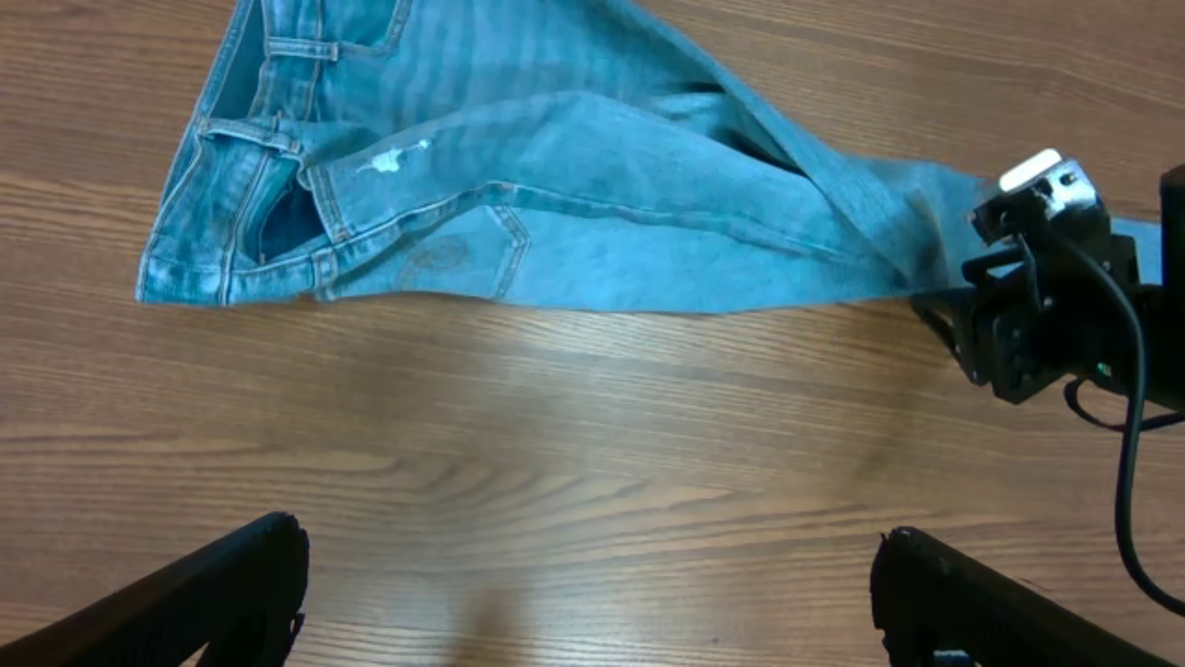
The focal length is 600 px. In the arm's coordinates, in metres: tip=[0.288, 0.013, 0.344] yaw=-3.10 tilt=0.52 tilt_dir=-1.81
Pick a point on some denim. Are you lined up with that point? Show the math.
Denim: at (511, 151)
Spot straight below the gripper: (518, 399)
Error right in the picture ≈ -0.008 m
Error up in the picture ≈ 0.169 m
Picture right, in the arm's axes = (cos(yaw), sin(yaw)) = (cos(-3.10), sin(-3.10)) = (-0.999, -0.042)
Picture up, in the arm's axes = (-sin(yaw), cos(yaw)) = (0.042, -0.999)
Move = error right × picture right + error up × picture up = -0.008 × (-0.999, -0.042) + 0.169 × (0.042, -0.999) = (0.015, -0.168) m
Goal = tip + move = (0.288, 0.013) + (0.015, -0.168) = (0.303, -0.155) m
Length of the move = √(0.015² + (-0.168)²) = 0.169 m
Lined up (within 0.02 m)? 0.169 ≥ 0.02, so no
